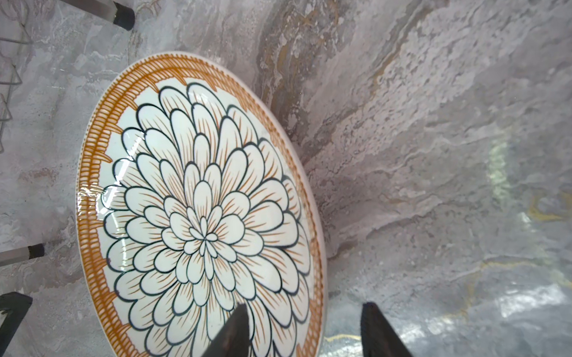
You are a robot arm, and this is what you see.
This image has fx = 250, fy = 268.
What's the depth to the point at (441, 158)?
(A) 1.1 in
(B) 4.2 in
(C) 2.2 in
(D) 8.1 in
B
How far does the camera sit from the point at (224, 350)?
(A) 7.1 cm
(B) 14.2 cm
A
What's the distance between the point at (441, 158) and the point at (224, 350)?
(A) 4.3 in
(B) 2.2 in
A
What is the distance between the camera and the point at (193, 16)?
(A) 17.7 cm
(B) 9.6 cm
A
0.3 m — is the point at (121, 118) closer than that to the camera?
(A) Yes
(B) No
A
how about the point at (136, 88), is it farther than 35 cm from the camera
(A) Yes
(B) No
B
